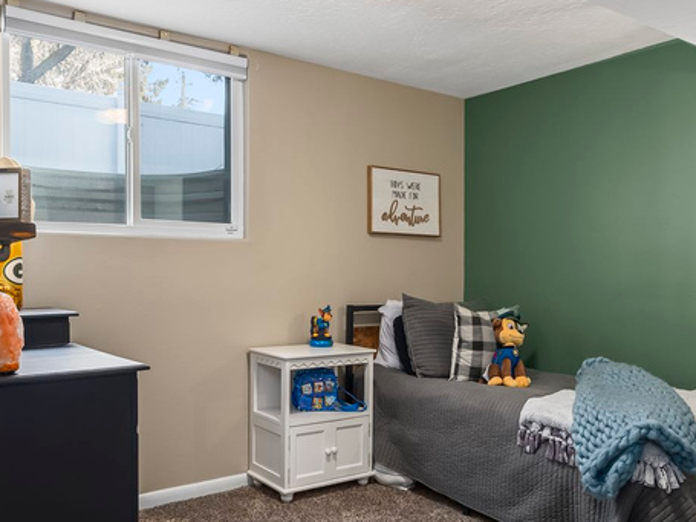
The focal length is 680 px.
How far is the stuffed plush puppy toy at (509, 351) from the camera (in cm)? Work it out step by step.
Endpoints: (507, 315), (507, 387)
True size ≈ 40.5 cm
Apparent size = 387 − 315 = 72 px
Depth = focal length × true size / apparent size = 680 × 40.5 / 72 = 382.5 cm
